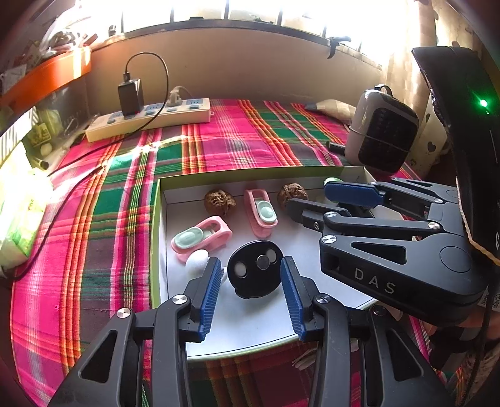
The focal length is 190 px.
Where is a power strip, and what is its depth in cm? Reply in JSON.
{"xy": [178, 115], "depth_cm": 28.7}
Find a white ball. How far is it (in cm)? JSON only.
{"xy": [197, 261], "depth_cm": 12.5}
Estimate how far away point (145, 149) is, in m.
0.24
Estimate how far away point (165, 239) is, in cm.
15.7
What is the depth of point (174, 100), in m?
0.29
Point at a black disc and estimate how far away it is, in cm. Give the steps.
Position in the image: (255, 272)
Opposite edges: (251, 241), (260, 297)
Size in pixels = √((260 − 251)² + (297 − 241)²) = 57 px
Physical size ≈ 4.1 cm
Depth = focal length × physical size ÷ size in pixels = 190 × 4.1 ÷ 57 = 13.7 cm
